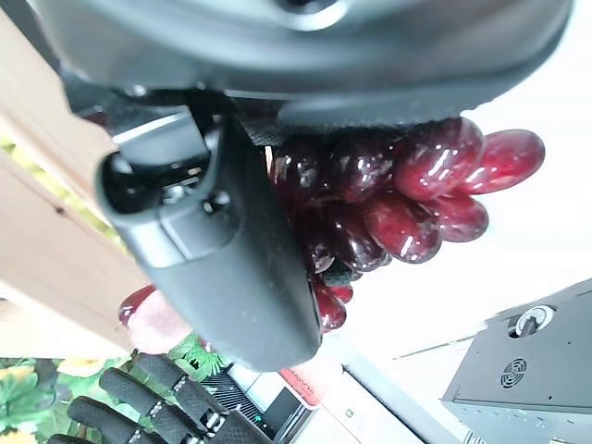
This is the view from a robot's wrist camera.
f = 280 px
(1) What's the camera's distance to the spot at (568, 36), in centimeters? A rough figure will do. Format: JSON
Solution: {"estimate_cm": 45}
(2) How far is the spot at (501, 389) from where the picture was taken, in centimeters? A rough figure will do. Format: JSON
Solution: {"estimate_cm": 81}
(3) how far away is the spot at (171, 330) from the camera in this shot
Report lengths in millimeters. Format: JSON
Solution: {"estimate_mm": 103}
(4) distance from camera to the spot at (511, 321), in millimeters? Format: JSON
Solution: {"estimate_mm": 1024}
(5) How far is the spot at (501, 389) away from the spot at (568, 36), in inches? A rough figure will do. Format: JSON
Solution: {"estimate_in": 35}
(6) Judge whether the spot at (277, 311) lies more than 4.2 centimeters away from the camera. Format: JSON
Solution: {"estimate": true}
